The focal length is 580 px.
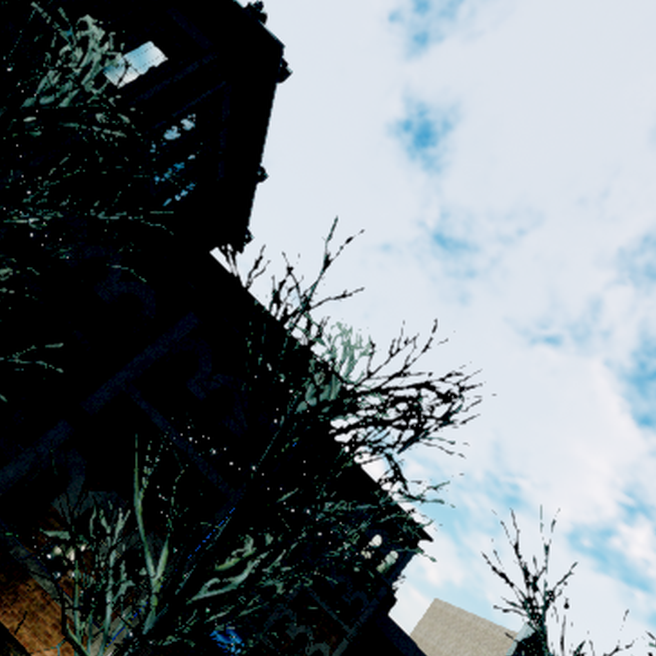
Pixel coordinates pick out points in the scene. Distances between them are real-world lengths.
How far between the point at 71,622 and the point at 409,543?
20.1m

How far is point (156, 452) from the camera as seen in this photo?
1073 centimetres

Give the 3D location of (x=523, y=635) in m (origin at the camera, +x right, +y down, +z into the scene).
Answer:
(10.22, 15.64, 31.07)

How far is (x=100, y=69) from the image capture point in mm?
8341

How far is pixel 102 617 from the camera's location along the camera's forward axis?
1014 cm

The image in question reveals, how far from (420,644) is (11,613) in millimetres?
37719

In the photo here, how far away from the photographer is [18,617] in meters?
9.77

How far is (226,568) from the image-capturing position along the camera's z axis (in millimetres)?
7589

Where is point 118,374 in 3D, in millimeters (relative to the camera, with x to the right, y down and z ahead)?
(-3711, 760, 10768)

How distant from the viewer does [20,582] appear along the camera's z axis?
9.88 metres

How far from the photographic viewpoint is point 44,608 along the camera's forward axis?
9.86 metres

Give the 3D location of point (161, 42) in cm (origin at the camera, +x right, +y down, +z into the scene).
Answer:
(-366, -638, 1249)

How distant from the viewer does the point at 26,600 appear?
983cm

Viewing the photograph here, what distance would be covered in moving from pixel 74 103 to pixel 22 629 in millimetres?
7970

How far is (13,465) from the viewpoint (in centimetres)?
1010
